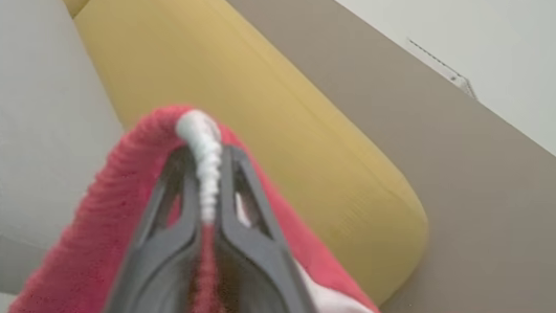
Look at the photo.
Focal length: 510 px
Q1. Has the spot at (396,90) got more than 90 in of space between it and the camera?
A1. no

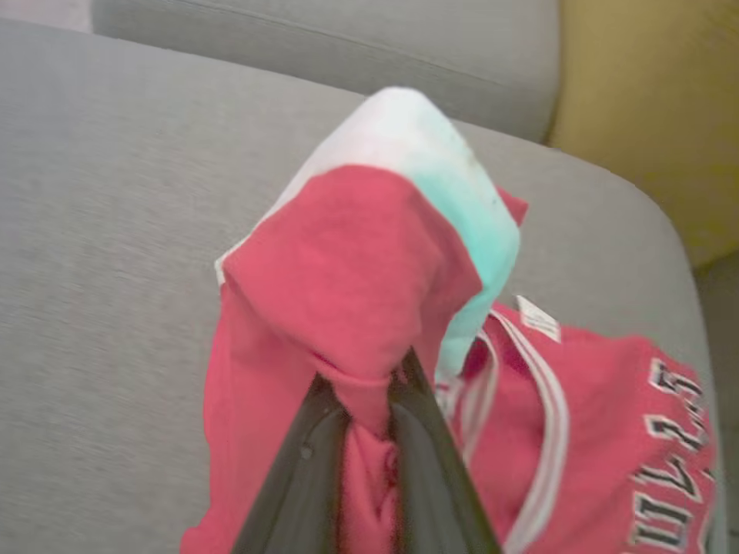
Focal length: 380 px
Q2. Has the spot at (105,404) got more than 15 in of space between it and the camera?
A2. no

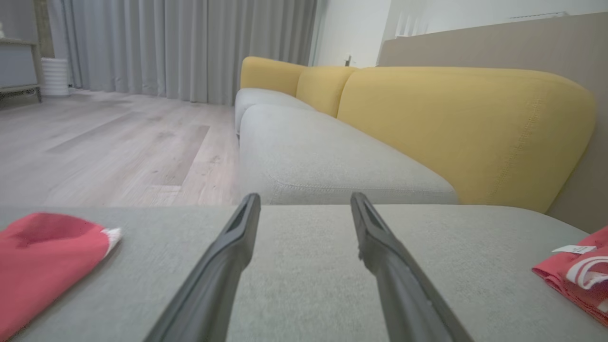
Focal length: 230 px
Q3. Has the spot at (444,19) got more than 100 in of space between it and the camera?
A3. no

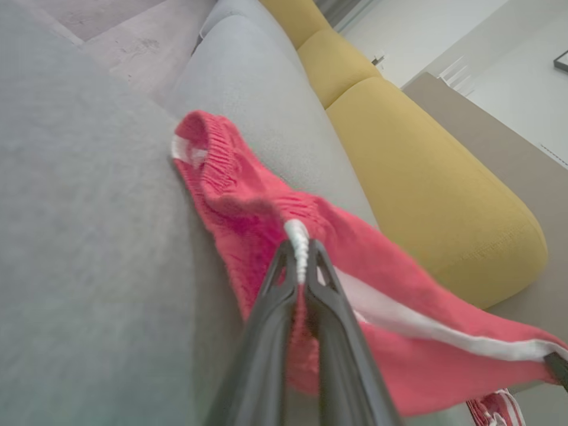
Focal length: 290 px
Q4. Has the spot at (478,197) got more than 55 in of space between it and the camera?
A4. no

